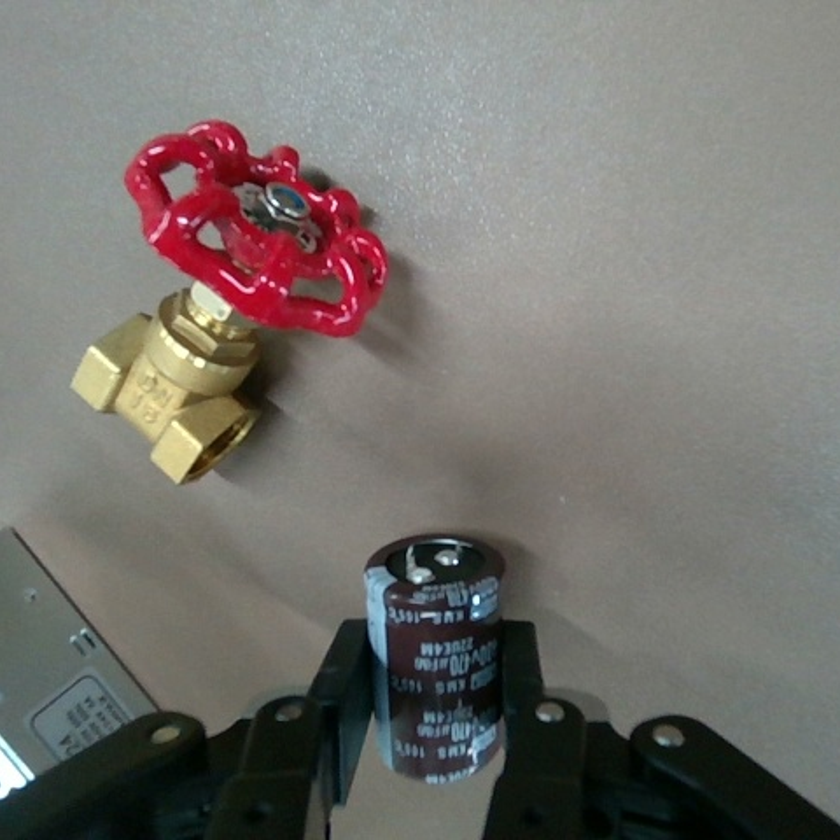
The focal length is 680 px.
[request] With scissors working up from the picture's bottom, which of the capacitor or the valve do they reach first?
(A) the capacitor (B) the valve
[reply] A
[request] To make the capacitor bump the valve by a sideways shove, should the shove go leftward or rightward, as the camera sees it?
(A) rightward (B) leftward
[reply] B
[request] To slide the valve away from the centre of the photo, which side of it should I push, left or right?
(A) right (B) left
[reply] A
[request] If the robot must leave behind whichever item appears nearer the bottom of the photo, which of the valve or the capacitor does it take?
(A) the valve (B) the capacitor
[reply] A
